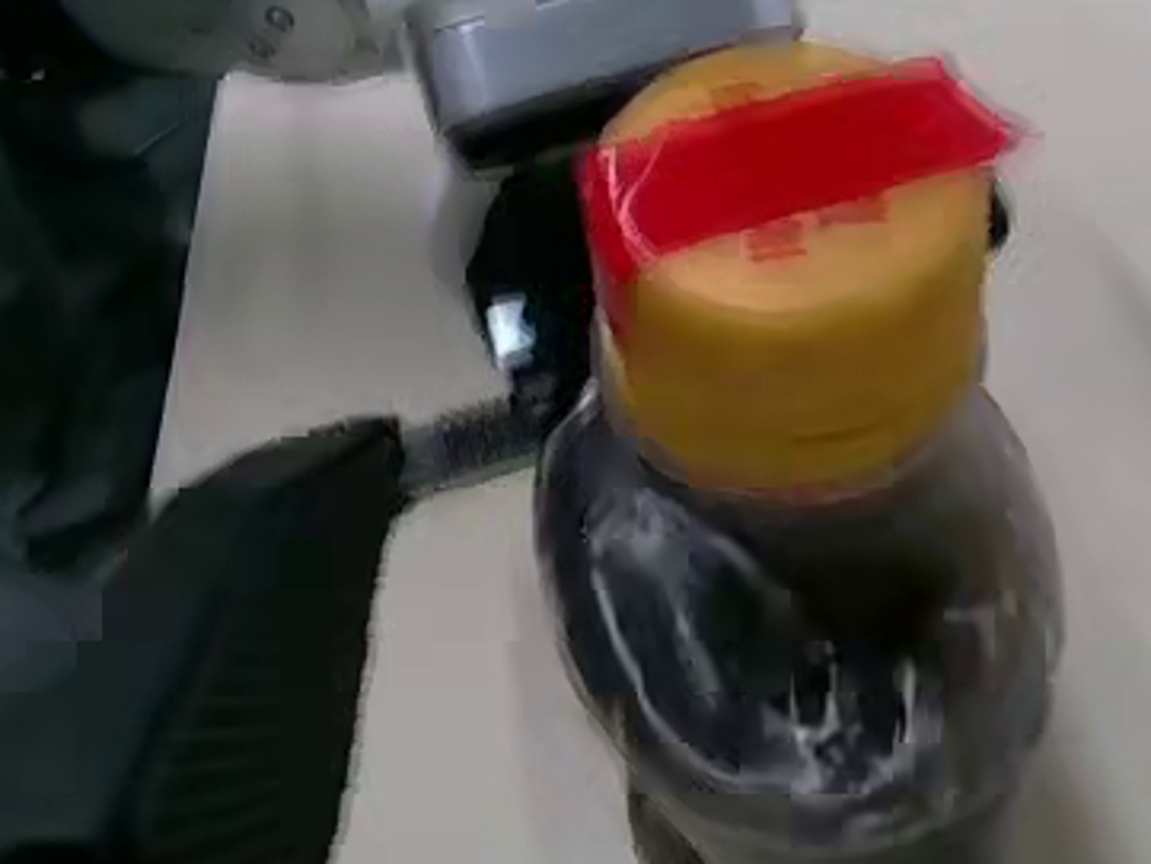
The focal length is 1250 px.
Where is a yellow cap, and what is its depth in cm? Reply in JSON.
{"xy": [792, 368], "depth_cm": 8.4}
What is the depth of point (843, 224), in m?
0.085
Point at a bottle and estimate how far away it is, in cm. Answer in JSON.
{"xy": [798, 556], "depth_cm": 10.4}
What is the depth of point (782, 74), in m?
0.095
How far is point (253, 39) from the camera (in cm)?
24.8
